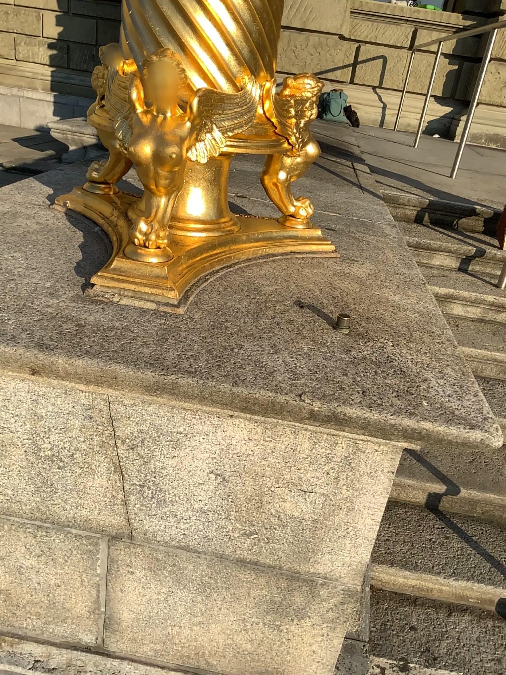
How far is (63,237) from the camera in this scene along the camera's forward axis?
1497mm

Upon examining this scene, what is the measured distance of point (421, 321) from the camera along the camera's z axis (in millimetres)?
1335

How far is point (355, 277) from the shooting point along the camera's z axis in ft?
5.16

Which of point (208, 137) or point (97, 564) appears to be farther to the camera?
point (97, 564)

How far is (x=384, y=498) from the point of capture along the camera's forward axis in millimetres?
1195

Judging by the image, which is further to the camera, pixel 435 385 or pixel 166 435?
pixel 166 435

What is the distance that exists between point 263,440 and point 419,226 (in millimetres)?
2229

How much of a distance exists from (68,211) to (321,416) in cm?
111

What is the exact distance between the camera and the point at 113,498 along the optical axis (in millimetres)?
1273

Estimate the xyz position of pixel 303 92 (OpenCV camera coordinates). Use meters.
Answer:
(0.14, -0.63, 1.49)

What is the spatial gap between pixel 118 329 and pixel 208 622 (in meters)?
0.81

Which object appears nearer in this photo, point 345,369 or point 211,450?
point 345,369

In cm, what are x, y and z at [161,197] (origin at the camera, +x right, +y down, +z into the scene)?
(-20, -30, 125)

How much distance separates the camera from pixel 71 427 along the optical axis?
1208 millimetres

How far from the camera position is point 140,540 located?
1.32 metres

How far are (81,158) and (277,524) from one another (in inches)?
70.0

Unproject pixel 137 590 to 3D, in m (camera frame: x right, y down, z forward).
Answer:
(-0.29, 0.65, 1.39)

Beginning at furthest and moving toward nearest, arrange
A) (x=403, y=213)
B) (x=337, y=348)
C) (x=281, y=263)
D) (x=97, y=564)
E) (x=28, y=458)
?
1. (x=403, y=213)
2. (x=281, y=263)
3. (x=97, y=564)
4. (x=28, y=458)
5. (x=337, y=348)

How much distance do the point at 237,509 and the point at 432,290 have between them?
1792 millimetres

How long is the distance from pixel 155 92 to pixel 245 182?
49.6 inches

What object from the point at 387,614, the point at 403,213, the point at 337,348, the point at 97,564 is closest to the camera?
the point at 337,348

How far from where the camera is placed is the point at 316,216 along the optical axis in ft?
7.06

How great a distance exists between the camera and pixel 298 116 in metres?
1.51
